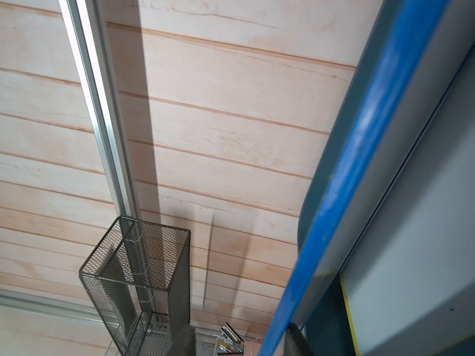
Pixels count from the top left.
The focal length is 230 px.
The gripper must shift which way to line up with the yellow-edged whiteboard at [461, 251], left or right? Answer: Right.
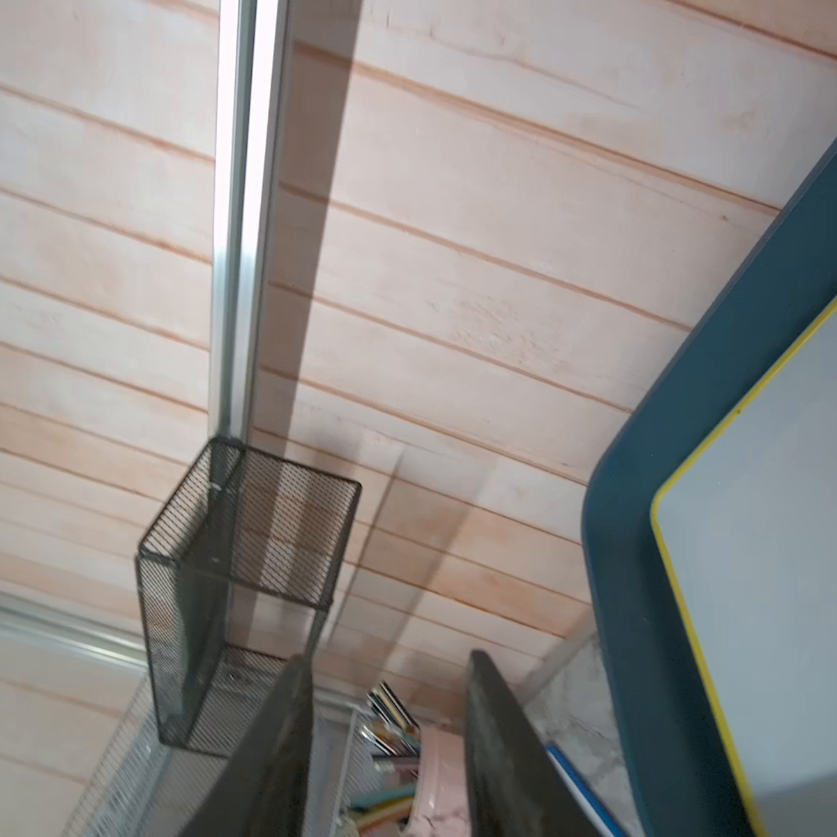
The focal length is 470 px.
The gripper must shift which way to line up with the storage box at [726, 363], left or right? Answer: Right.
